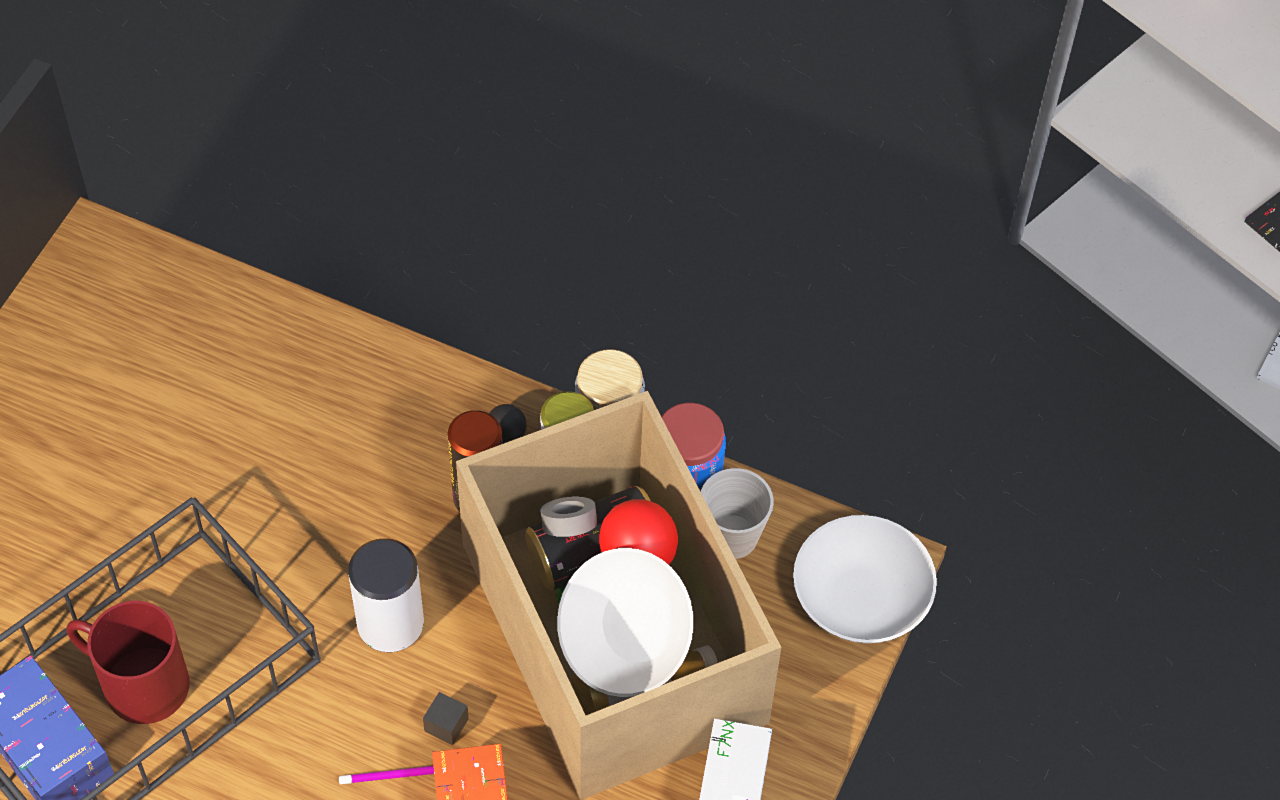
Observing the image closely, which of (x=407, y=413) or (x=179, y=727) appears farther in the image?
(x=407, y=413)

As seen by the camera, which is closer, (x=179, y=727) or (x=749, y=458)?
(x=179, y=727)

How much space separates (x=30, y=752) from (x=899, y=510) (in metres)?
1.358

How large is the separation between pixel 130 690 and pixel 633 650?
47.5 centimetres

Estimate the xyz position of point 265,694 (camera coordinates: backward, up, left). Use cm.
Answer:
(-246.6, -28.7, 36.5)

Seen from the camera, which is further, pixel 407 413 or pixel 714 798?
pixel 407 413

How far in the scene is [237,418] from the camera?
2.628 metres

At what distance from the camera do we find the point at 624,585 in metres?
2.398

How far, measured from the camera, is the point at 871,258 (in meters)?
3.563

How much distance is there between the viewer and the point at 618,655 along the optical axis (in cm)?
239.4

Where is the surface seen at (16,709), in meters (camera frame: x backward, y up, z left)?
(-2.387, -0.292, 0.588)

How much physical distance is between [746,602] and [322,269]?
1357 millimetres

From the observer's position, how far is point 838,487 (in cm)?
336.9

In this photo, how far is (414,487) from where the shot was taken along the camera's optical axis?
2.590 meters

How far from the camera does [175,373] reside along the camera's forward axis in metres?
2.655

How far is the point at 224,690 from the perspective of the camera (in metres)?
2.385

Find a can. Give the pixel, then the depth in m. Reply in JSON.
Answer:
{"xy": [386, 594], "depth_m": 2.390}

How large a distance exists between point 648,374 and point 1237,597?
0.836 metres
